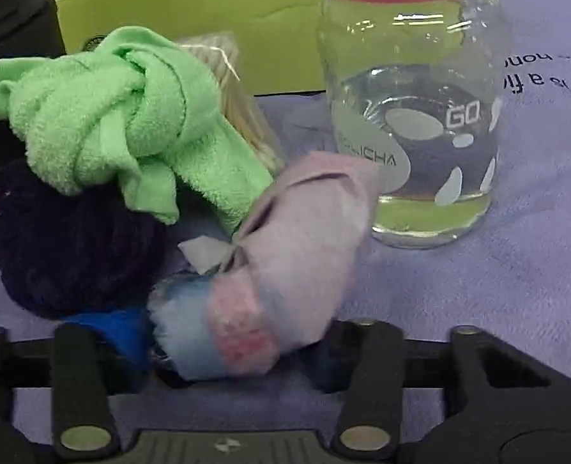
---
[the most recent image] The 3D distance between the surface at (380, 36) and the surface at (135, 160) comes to 9 cm.
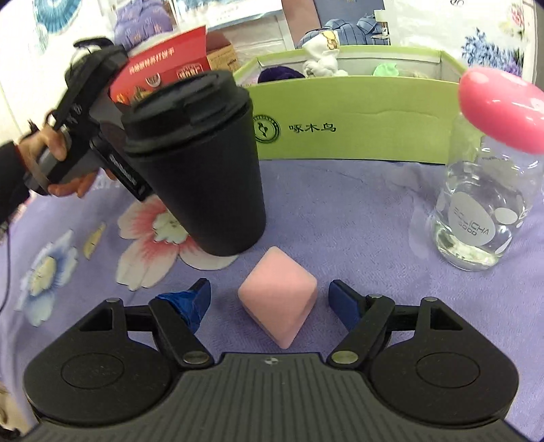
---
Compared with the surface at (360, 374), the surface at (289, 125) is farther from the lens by 18 cm.
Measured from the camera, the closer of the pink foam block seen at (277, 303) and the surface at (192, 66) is the pink foam block seen at (277, 303).
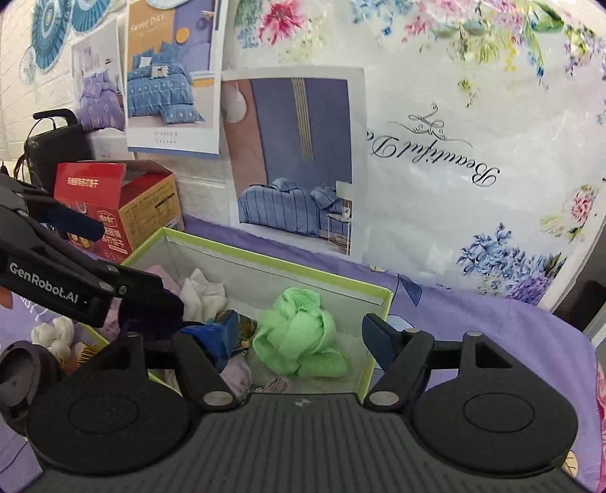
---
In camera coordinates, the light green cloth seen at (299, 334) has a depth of 25 cm.
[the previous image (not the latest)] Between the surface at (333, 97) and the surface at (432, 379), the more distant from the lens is the surface at (333, 97).
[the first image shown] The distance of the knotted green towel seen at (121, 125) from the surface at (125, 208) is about 3 cm.
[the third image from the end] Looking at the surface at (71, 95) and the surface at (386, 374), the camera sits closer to the surface at (386, 374).
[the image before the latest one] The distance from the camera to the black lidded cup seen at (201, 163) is 13 cm.
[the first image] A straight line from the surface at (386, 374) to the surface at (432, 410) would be 5 cm long.
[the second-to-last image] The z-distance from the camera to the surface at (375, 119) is 20 cm.
